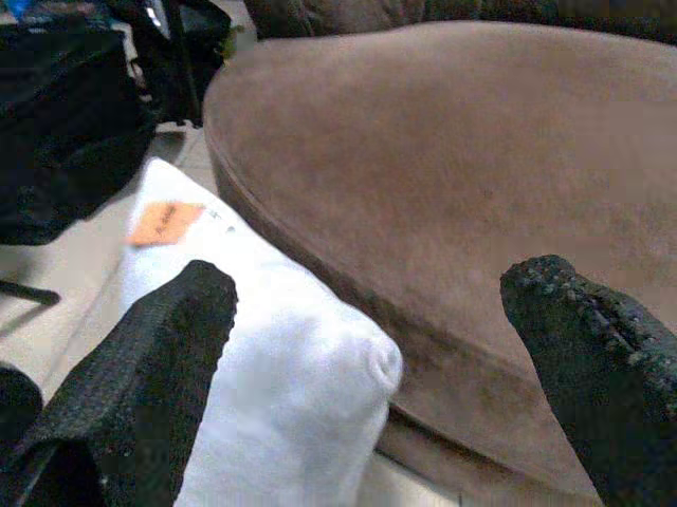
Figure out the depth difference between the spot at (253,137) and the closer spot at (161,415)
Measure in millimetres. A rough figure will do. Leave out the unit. 294
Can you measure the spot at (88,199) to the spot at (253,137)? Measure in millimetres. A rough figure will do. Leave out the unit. 677
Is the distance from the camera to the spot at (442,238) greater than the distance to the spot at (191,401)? yes
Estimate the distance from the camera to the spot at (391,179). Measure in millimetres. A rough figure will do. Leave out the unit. 293
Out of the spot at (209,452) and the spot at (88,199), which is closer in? spot at (209,452)
